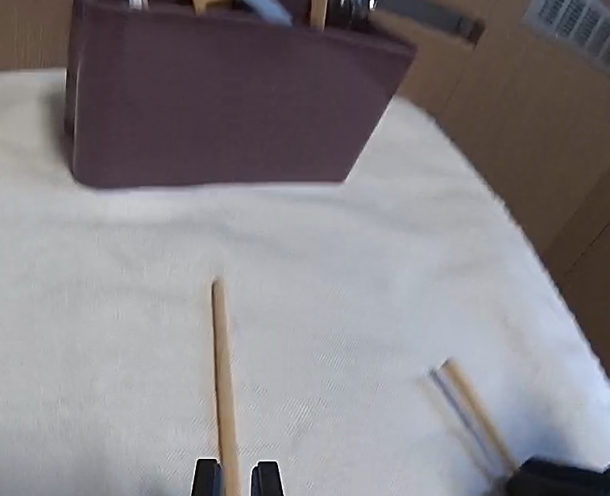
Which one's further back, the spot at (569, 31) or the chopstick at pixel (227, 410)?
The spot at (569, 31), I'd say.

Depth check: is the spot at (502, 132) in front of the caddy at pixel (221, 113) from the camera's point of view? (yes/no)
No

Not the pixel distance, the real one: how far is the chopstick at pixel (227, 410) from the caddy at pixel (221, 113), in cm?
approx 14.8 cm

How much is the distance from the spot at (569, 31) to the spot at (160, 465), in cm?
I get 60.4 cm.

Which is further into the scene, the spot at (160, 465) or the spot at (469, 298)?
The spot at (469, 298) lies farther out.

